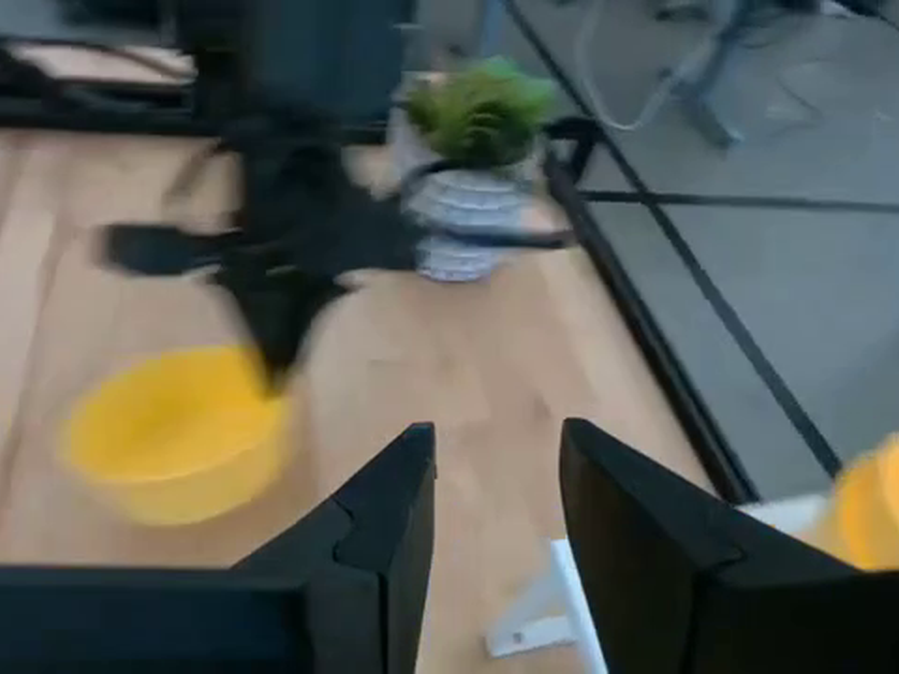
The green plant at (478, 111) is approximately 100 mm in width.
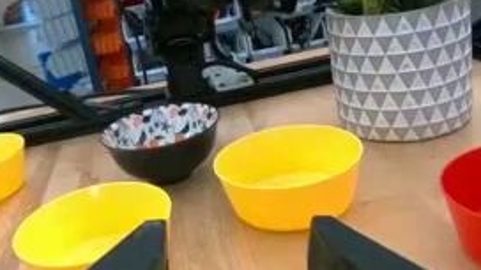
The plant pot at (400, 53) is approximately 124 mm in width.
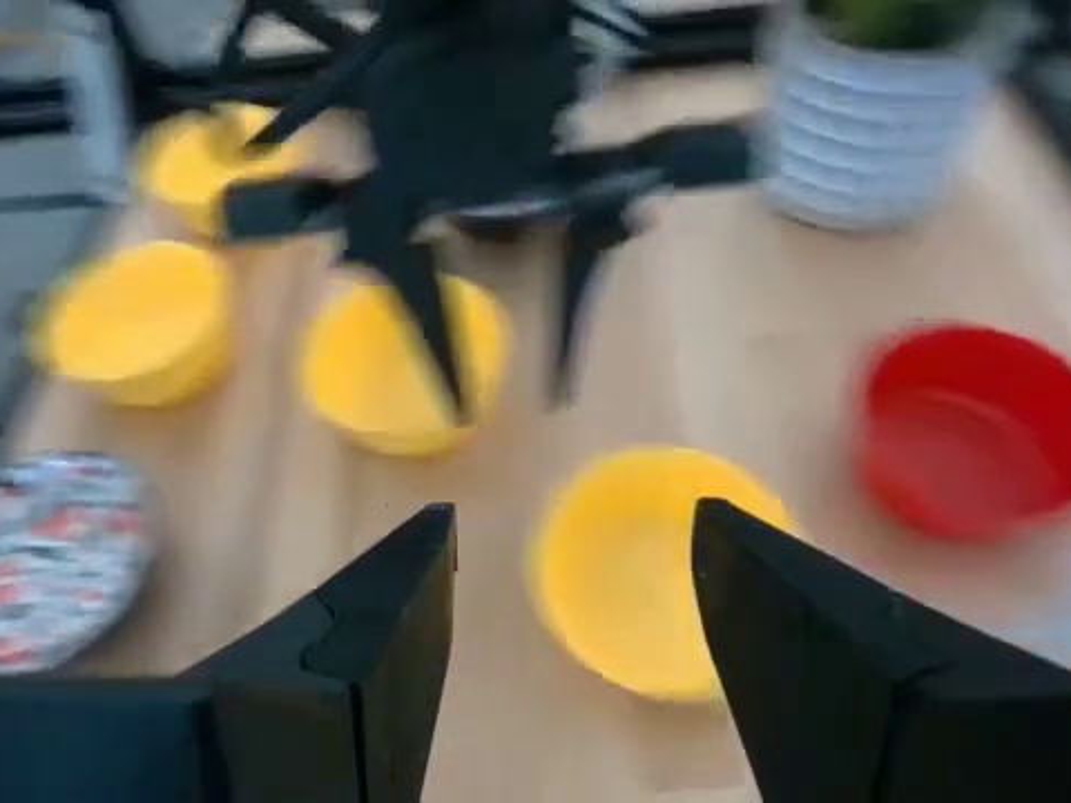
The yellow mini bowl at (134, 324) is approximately 121 mm in width.
